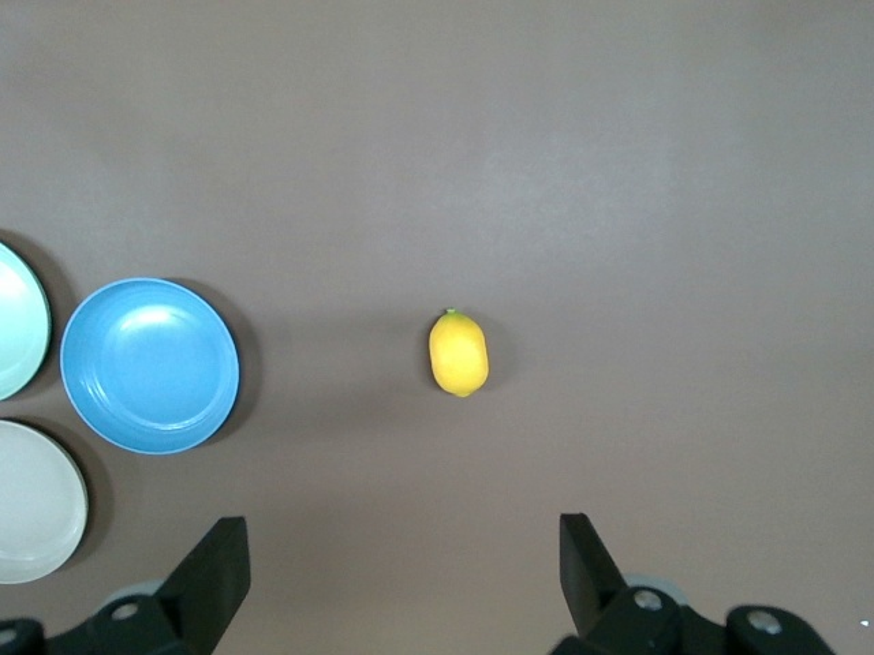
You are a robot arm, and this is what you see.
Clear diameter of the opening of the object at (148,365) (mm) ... 180 mm
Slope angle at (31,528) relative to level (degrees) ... 2°
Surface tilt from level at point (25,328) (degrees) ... 2°
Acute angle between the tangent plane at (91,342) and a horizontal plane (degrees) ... 22°
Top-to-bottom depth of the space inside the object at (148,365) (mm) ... 16 mm
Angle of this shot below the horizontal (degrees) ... 82°
